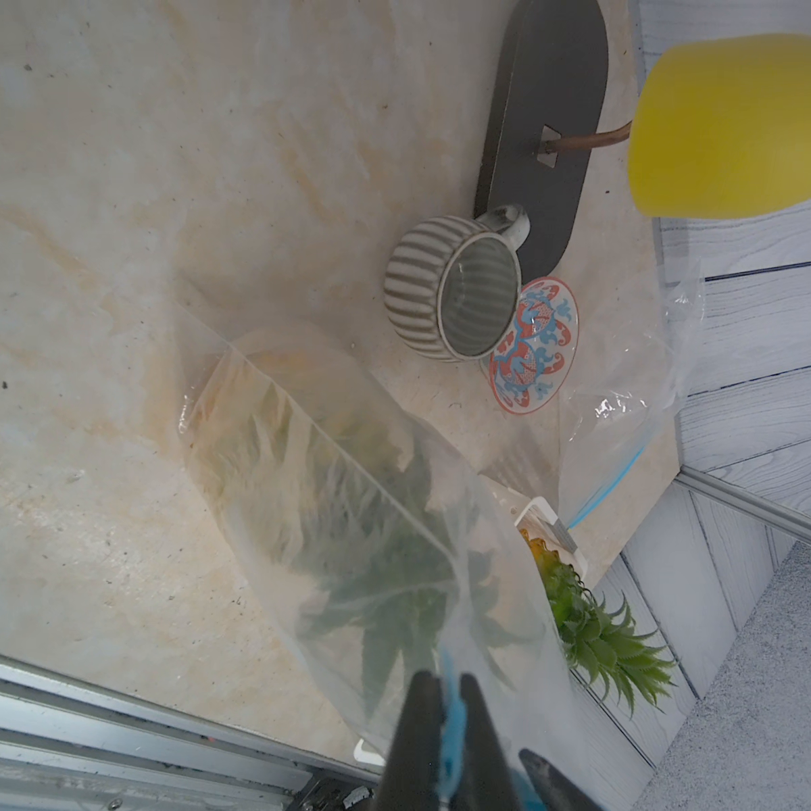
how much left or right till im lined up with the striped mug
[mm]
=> 16mm right.
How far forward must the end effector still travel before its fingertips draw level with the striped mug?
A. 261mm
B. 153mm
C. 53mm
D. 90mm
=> A. 261mm
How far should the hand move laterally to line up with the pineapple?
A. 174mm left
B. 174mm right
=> B. 174mm right
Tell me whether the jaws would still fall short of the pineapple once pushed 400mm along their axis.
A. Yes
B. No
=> B. No
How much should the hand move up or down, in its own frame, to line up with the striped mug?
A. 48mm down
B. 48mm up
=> B. 48mm up
